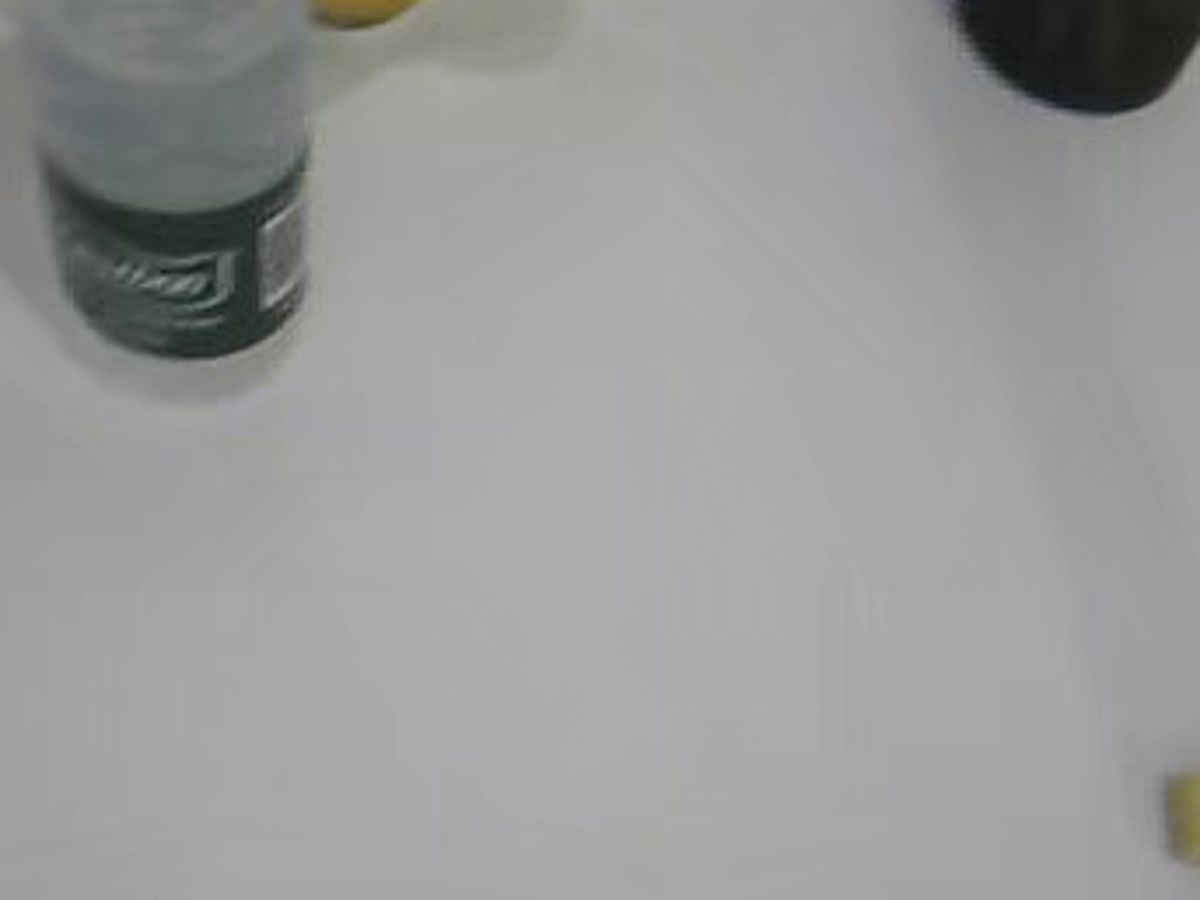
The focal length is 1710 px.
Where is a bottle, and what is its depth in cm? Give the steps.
Position in the image: (162, 26)
Endpoints: (36, 138), (306, 138)
Span in the image = 306 - 36 = 270 px
Physical span ~ 5.5 cm
Distance = focal length * physical span / span in the image = 1710 * 5.5 / 270 = 34.8 cm
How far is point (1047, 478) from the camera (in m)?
0.480
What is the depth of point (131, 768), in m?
0.391
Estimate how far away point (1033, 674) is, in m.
0.452
